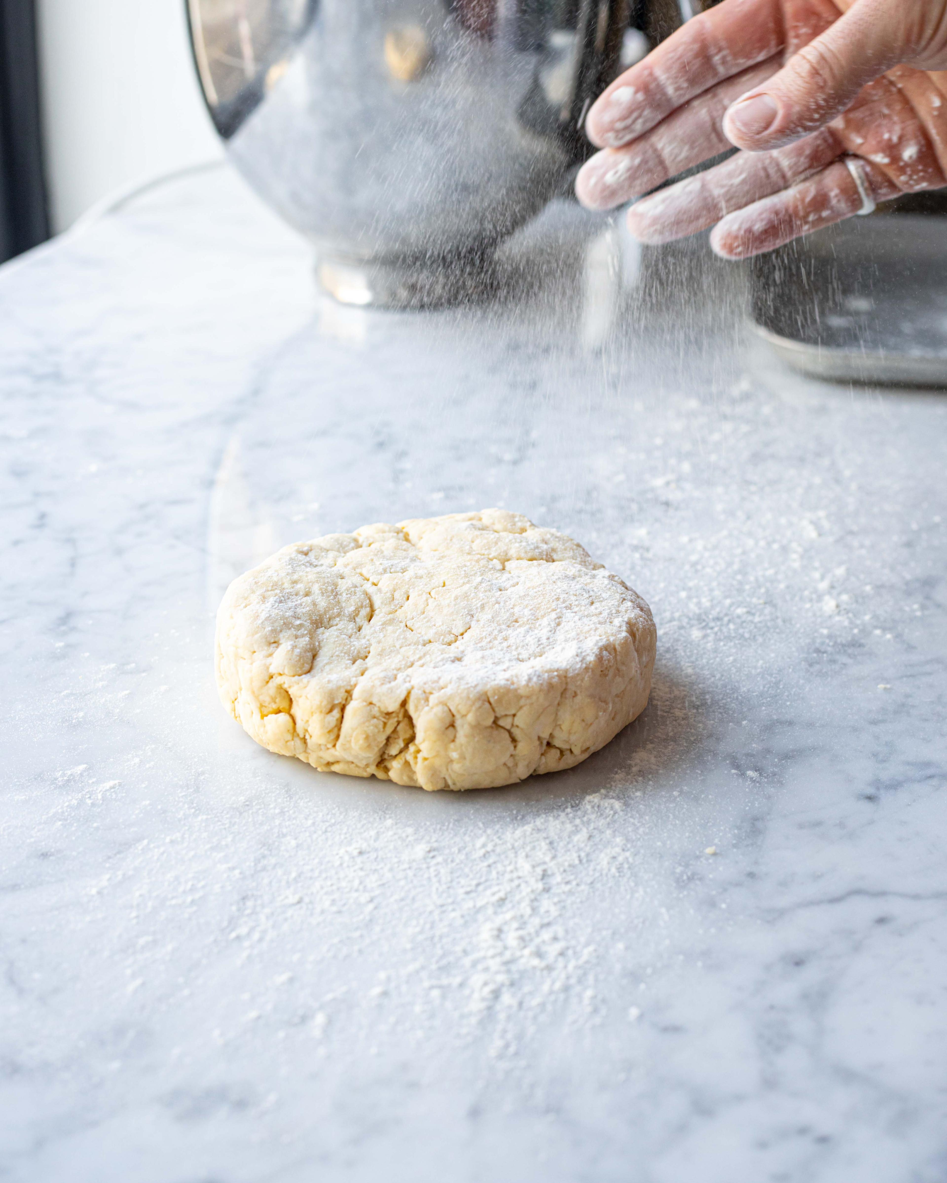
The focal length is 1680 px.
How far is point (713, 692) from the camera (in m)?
0.62
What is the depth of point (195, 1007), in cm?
50.7
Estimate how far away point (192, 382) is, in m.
0.82
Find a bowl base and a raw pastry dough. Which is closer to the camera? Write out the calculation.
Bowl base: pixel (406, 279), depth ≈ 88.4 cm
Raw pastry dough: pixel (433, 652), depth ≈ 58.3 cm
Compare the depths: 58.3 < 88.4
Closer: raw pastry dough
